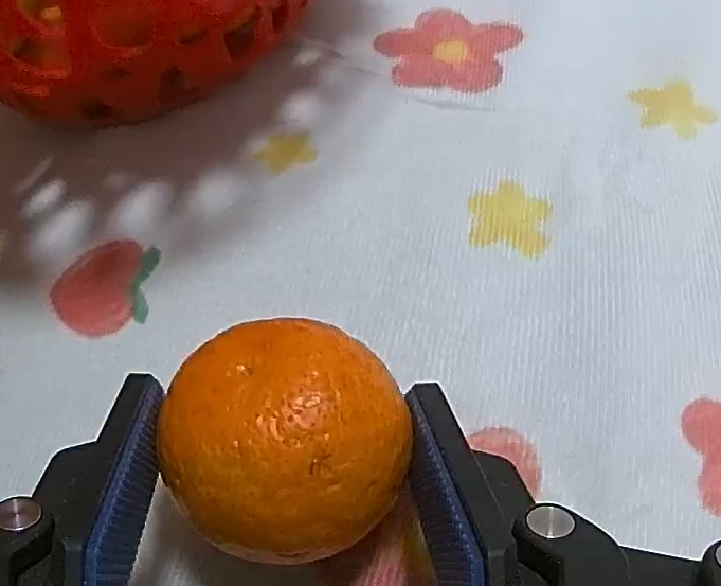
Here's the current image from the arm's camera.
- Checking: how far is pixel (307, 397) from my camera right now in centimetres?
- 9.9 centimeters.
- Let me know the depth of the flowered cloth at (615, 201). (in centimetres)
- 17.3 centimeters.
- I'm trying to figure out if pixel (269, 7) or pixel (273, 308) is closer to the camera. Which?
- Pixel (273, 308).
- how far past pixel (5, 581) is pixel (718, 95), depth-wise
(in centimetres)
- 12.9 centimeters.
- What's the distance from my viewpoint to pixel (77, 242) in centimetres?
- 19.3 centimeters.
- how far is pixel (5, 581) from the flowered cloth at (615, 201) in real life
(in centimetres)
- 16.8 centimeters.
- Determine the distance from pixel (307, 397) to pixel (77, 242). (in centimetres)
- 12.8 centimeters.
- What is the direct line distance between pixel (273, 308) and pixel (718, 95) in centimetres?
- 16.2 centimeters.
